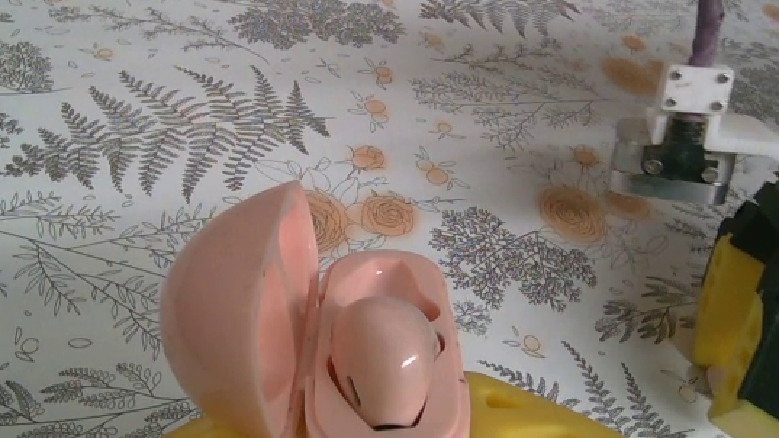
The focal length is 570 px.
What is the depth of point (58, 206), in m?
0.246
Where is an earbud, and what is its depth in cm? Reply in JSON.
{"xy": [385, 340], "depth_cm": 6.9}
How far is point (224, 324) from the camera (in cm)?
7.0
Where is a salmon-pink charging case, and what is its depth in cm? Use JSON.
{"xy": [248, 313], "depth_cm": 6.9}
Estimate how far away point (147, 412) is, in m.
0.199
